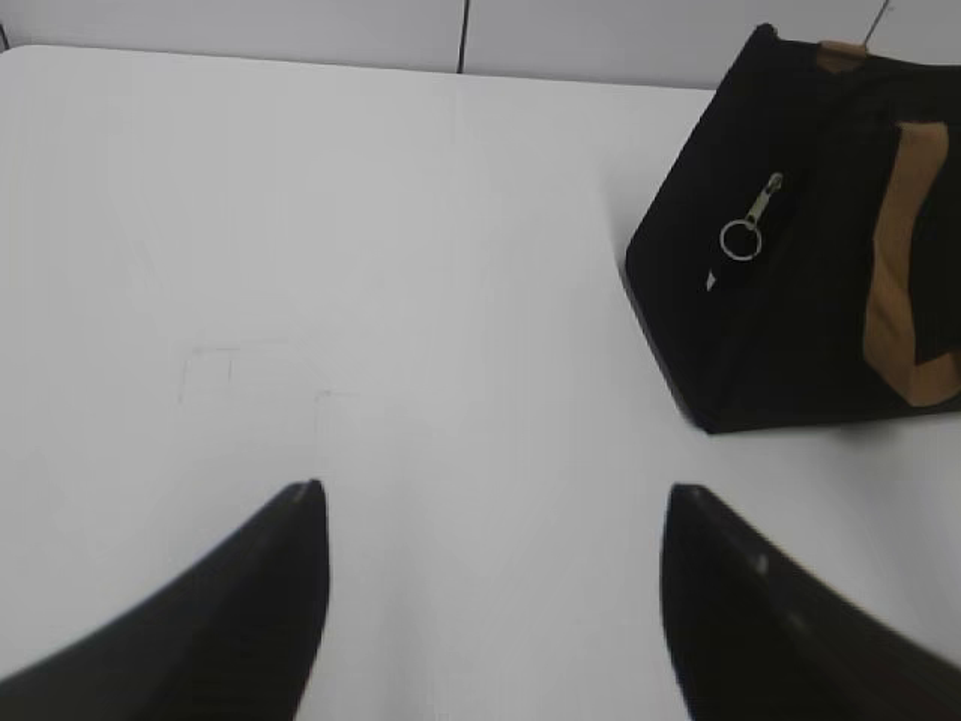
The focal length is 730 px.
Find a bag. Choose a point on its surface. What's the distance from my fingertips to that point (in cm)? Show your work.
Where the fingertips would meet: pixel (498, 539), depth ≈ 12.0 cm
Bag: pixel (792, 266), depth ≈ 34.0 cm
Forward = object depth - fingertip depth = 34.0 - 12.0 = 22.0 cm
Right of the fingertips ≈ 13.9 cm
Down from the fingertips ≈ -6.6 cm
Distance = sqrt(forward^2 + right^2 + down^2) = sqrt(22.0^2 + 13.9^2 + (-6.6)^2) = 26.8 cm
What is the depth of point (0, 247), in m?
0.45
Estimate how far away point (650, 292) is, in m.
0.46
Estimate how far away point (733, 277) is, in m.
0.37
